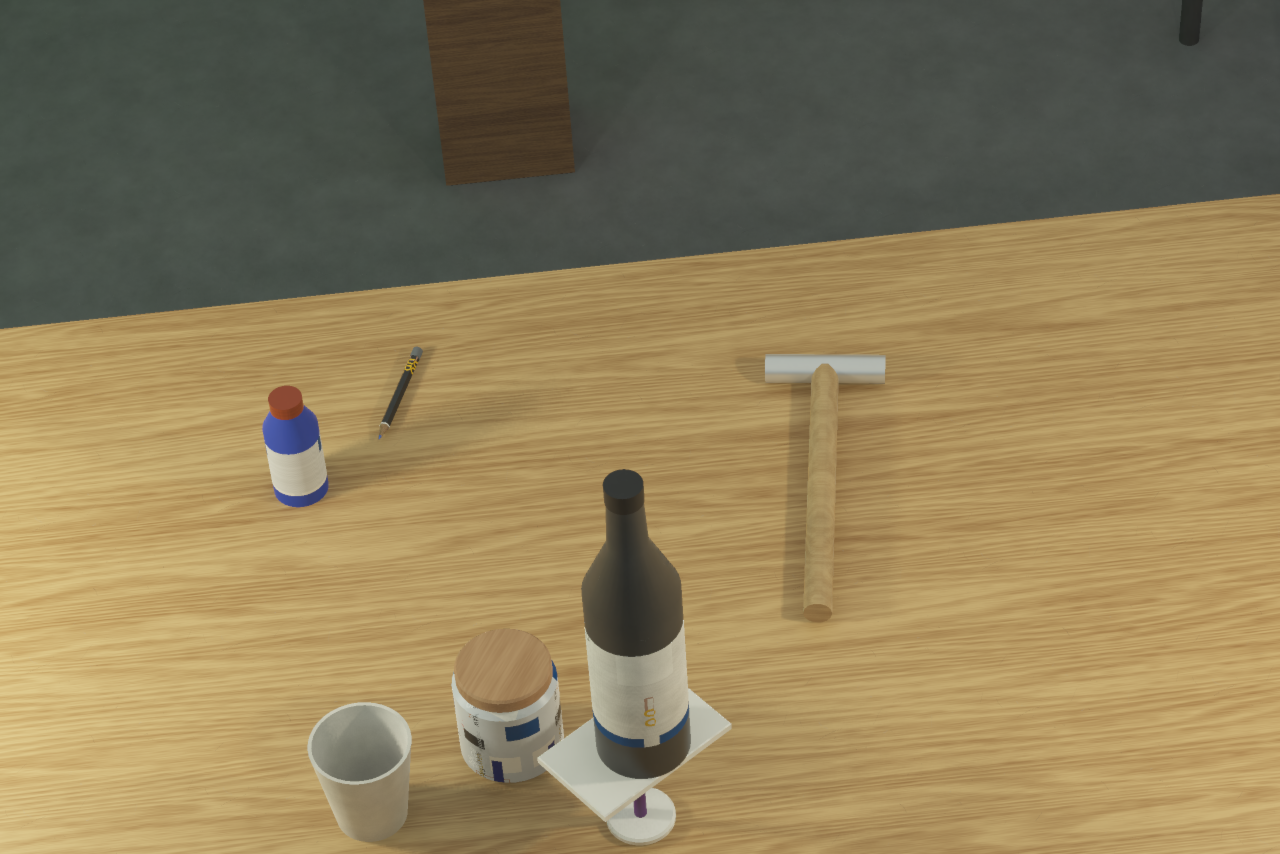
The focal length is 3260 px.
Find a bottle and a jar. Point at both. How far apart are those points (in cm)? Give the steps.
Bottle: pixel (294, 449), depth: about 288.1 cm
Jar: pixel (506, 704), depth: about 263.0 cm
Offset in the image plane: about 28.4 cm
Depth offset = 288.1 - 263.0 = 25.1 cm
Total distance = sqrt(offset in the image plane^2 + depth offset^2) = sqrt(28.4^2 + 25.1^2) = 37.9 cm
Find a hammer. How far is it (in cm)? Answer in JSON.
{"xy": [822, 457], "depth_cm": 291.0}
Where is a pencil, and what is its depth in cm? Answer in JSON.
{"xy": [400, 390], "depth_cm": 301.8}
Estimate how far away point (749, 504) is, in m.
2.909
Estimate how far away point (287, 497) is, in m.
2.928
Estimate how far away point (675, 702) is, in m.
2.523
